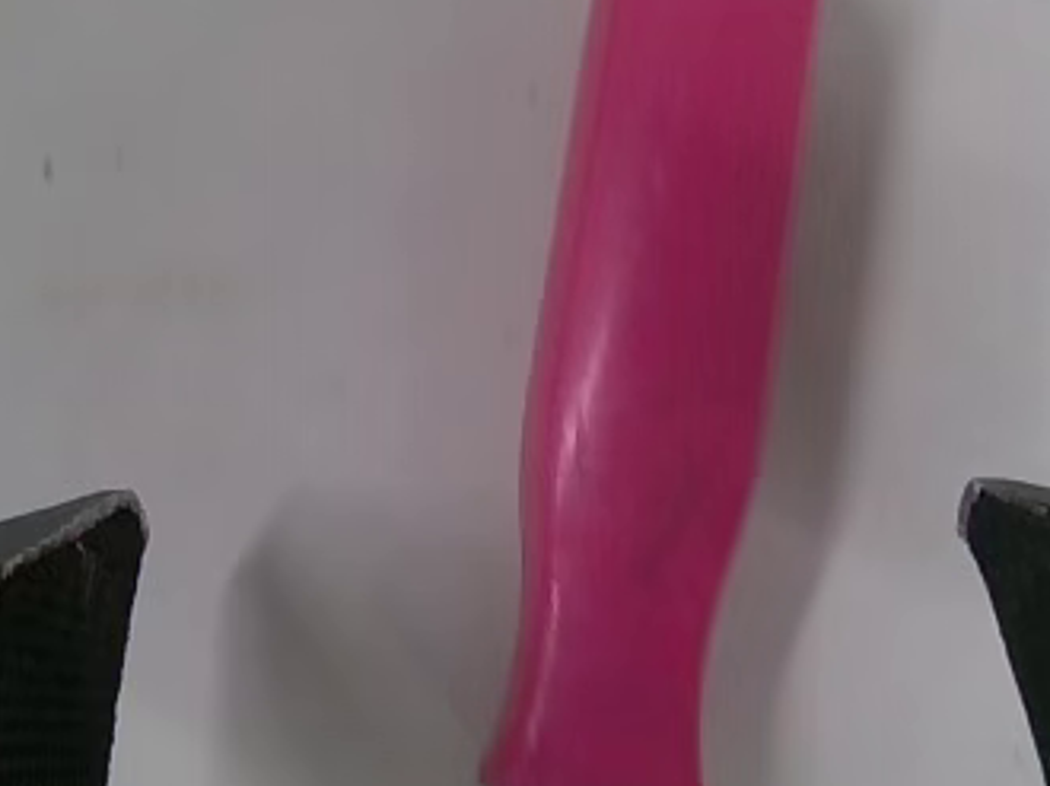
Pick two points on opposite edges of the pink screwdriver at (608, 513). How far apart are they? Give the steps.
Physical size ≈ 1.8 cm
Endpoints: (523, 502), (737, 531)
Apparent size = √((737 - 523)² + (531 - 502)²) = 216 px
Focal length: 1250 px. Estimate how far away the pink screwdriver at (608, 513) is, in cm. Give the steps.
Distance = focal length × physical size / apparent size = 1250 × 1.8 / 216 = 10.4 cm
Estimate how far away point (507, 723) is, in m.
0.101
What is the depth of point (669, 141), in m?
0.103
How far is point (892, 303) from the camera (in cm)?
11.7
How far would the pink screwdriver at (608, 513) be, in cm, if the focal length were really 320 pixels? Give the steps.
Distance = focal length × physical size / apparent size = 320 × 1.8 / 216 = 2.7 cm
